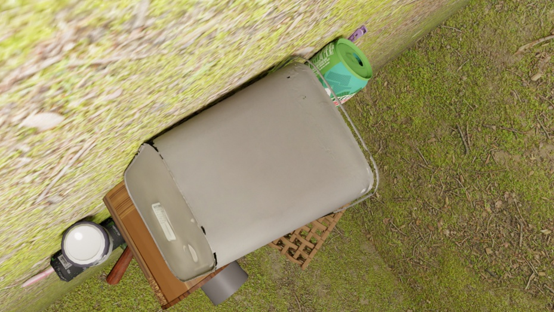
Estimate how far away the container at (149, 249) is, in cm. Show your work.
Opposite edges: (104, 196), (207, 282)
Real size ≈ 18.4 cm
Size in the image = sqrt((207 - 104)^2 + (282 - 196)^2) = 134 px
Focal length ≈ 550 px
Depth = focal length * real size / size in the image = 550 * 18.4 / 134 = 75.5 cm
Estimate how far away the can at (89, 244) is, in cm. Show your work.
Opposite edges: (61, 244), (111, 244)
Real size ≈ 7.6 cm
Size in the image = 111 - 61 = 50 px
Depth = focal length * real size / size in the image = 550 * 7.6 / 50 = 83.6 cm
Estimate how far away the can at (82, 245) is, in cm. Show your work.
Opposite edges: (50, 265), (116, 225)
Real size ≈ 13.3 cm
Size in the image = sqrt((116 - 50)^2 + (265 - 225)^2) = 77 px
Depth = focal length * real size / size in the image = 550 * 13.3 / 77 = 95.0 cm
